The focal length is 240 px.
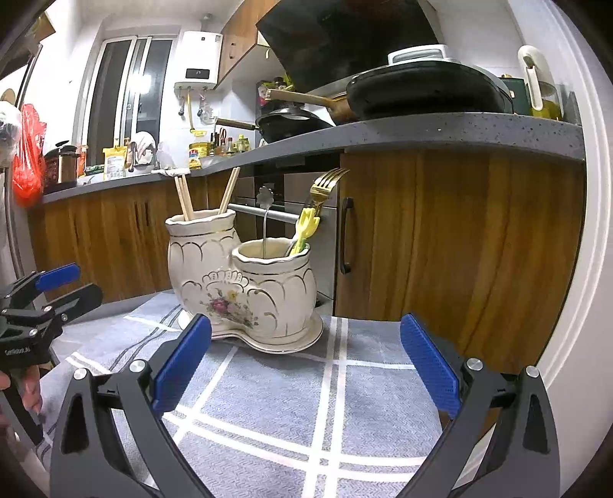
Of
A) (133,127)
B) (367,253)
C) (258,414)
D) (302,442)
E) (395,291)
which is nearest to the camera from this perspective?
(302,442)

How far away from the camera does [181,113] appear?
1.442m

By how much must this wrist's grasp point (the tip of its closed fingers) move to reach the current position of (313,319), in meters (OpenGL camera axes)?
(0.011, -0.042, -0.136)

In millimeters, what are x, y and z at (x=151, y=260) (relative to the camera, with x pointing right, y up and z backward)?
(-875, -53, -1158)

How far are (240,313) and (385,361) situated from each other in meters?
0.165

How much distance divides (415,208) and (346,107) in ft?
1.464

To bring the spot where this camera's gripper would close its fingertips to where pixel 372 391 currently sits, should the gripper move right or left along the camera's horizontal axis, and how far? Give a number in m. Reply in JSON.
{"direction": "right", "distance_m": 0.065}

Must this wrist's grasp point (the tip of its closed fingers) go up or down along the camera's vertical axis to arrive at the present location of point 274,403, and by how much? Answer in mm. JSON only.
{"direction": "down", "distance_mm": 102}

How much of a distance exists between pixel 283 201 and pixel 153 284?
1.063 meters

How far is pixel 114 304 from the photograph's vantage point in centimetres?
104.8

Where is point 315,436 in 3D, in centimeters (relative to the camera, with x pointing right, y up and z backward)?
(1.0, -14.9, -14.6)

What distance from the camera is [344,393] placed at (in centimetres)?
19.0

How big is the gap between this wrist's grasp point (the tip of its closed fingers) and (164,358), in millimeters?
80

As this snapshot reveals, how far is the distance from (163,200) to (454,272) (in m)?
1.339

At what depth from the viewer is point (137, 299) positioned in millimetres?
1142

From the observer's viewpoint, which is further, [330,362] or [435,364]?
[330,362]

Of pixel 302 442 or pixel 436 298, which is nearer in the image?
pixel 302 442

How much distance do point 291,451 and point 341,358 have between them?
0.406 ft

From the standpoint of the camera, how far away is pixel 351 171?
422 mm

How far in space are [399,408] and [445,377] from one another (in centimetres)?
14.9

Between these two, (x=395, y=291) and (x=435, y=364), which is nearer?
(x=435, y=364)

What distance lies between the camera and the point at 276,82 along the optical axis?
126.8cm

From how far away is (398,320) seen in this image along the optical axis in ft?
1.284

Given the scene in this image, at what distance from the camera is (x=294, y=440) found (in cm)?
14.3

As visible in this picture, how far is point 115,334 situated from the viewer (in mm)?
241

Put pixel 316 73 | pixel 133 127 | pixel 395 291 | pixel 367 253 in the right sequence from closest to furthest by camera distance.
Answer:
pixel 395 291, pixel 367 253, pixel 316 73, pixel 133 127

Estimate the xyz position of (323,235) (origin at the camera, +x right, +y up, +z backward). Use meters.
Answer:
(0.044, 0.037, -0.523)
